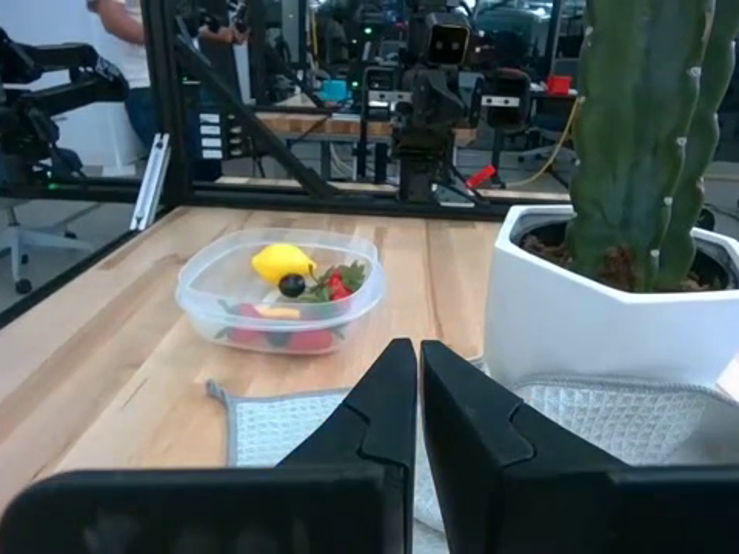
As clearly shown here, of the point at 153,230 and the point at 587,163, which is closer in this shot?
the point at 587,163

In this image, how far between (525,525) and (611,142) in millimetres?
222

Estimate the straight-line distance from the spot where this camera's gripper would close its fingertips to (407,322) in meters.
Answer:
0.35

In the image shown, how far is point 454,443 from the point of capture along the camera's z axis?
3.14 inches

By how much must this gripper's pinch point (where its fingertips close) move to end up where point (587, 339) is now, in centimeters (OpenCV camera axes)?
(8.9, 1.2, 12.5)

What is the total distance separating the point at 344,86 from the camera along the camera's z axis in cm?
200.8

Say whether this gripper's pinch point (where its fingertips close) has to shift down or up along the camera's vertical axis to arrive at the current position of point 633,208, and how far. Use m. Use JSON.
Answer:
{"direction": "up", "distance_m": 0.051}

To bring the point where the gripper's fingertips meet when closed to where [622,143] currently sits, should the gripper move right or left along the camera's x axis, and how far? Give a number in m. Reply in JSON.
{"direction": "right", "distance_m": 0.105}

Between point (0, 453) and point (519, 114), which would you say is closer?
point (0, 453)

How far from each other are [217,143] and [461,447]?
1.91 meters

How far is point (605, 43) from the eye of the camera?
0.710ft

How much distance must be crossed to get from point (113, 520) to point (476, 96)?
1.912 feet

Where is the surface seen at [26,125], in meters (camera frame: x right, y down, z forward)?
(-0.491, -0.218, 0.725)

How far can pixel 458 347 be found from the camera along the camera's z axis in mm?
422

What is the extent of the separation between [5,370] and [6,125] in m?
0.50

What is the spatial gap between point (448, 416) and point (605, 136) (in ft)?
0.66

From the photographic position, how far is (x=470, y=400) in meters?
0.08

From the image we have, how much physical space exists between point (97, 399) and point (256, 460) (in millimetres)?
133

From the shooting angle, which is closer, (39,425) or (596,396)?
(596,396)

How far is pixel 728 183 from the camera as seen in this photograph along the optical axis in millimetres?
4311

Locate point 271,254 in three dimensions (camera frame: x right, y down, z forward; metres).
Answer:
(-0.095, -0.022, 0.494)

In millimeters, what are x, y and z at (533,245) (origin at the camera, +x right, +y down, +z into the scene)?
(99, -19, 301)

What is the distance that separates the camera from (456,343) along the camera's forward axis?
1.400ft

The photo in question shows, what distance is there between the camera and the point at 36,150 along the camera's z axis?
75.4 centimetres

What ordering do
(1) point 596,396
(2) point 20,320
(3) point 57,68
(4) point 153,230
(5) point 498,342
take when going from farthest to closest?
(3) point 57,68 > (4) point 153,230 > (2) point 20,320 > (5) point 498,342 > (1) point 596,396

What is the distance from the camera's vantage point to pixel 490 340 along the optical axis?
0.30m

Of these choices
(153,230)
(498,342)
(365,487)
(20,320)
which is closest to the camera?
(365,487)
